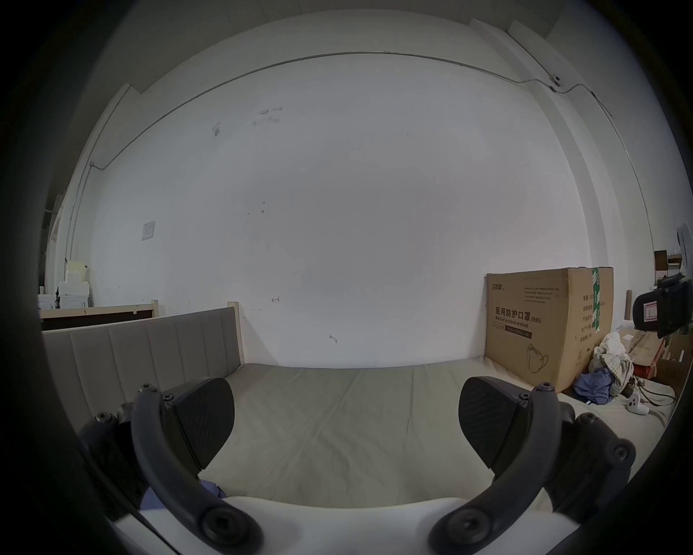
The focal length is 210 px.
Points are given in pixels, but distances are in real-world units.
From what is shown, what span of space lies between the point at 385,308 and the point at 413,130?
1205 mm

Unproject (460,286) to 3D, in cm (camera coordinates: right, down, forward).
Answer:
(66.2, 5.0, 108.0)

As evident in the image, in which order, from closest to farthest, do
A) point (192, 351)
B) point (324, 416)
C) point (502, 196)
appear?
point (324, 416)
point (192, 351)
point (502, 196)

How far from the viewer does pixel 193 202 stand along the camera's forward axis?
1.22 m

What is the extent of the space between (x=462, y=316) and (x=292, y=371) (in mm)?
1030

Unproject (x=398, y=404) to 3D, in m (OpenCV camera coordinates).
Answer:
(0.196, 0.484, 0.673)

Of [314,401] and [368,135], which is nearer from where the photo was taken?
[314,401]

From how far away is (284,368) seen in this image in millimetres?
1084

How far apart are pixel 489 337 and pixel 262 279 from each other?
141.9 cm

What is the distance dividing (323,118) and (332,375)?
166.9 cm

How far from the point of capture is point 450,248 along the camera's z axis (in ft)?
3.58

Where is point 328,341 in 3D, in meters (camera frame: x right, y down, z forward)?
(-0.104, 0.360, 1.122)

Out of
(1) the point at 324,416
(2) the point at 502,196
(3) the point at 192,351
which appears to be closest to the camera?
(1) the point at 324,416

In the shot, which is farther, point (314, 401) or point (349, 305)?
point (349, 305)

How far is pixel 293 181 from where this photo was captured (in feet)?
3.83

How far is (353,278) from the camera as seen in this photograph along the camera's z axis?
1.13 metres

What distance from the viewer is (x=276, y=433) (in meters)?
0.50

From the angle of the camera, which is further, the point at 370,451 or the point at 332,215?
the point at 332,215

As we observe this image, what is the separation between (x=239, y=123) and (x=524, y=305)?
2271 millimetres

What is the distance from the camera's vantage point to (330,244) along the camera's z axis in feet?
3.74

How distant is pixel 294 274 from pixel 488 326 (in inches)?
47.55

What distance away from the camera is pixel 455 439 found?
16.51 inches

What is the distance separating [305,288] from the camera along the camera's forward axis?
1143 millimetres
